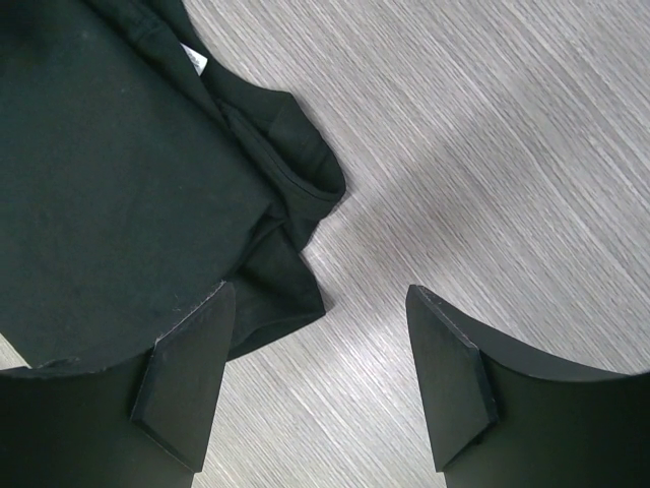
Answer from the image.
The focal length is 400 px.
(1) Find the distance between the spot at pixel (396, 460) and the camera.
a: 271 mm
b: 514 mm
c: 76 mm
d: 144 mm
Solution: a
(2) What distance is the spot at pixel (349, 181) from the camera at?
a: 534 mm
b: 257 mm
c: 124 mm
d: 60 mm
Solution: b
(3) Could you estimate how far the spot at pixel (113, 167) is from the camera?
a: 541 mm
b: 260 mm
Solution: b
(4) Please tell me the depth of the spot at pixel (427, 146) as seen from the camera.
a: 71 mm
b: 132 mm
c: 246 mm
Solution: c
(5) If I'm looking through this camera, how far away is the spot at pixel (461, 218)?
a: 157 mm
b: 247 mm
Solution: b
(6) The spot at pixel (369, 142) is how far from the camera?
a: 547 mm
b: 252 mm
Solution: b
(7) Estimate how far from the lens the spot at pixel (365, 22) is.
a: 245 mm
b: 133 mm
c: 72 mm
Solution: a
